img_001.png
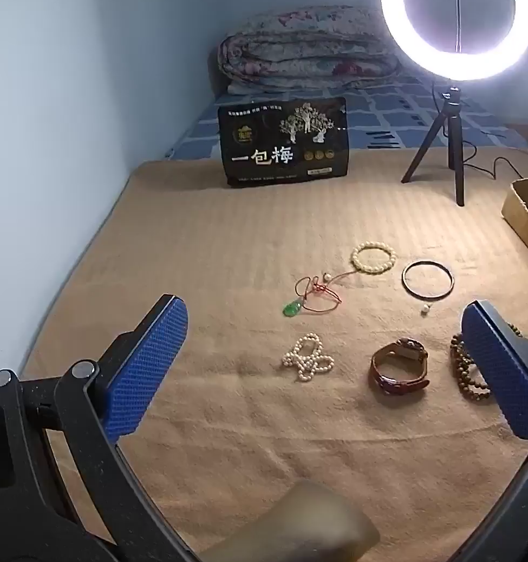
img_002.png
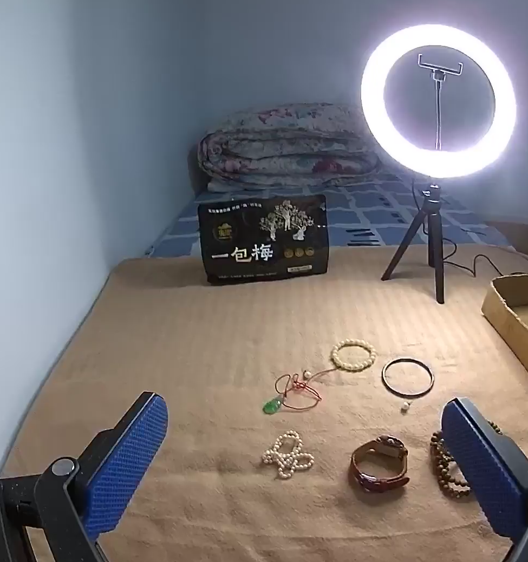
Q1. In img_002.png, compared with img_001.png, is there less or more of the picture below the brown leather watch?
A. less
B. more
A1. A

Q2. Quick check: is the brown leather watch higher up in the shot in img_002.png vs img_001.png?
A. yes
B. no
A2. B

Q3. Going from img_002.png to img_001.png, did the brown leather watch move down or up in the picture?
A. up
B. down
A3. A

